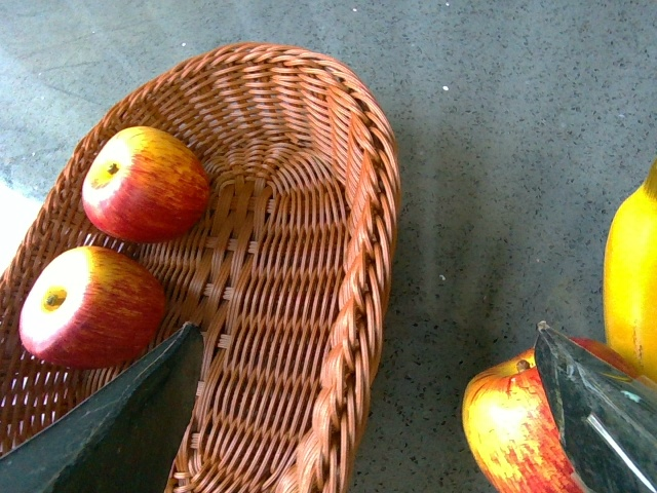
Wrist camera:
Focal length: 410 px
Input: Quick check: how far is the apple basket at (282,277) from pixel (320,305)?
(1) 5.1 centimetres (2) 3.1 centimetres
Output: (2)
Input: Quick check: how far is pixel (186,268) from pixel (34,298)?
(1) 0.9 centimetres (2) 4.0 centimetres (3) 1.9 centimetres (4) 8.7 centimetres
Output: (4)
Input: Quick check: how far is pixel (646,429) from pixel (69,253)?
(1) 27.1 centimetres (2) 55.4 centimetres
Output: (1)
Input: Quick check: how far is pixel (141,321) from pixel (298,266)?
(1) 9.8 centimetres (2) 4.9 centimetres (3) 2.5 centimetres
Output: (1)
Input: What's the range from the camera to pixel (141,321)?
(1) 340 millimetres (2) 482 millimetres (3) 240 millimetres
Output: (3)
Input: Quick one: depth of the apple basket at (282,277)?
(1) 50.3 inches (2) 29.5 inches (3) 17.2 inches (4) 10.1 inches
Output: (4)
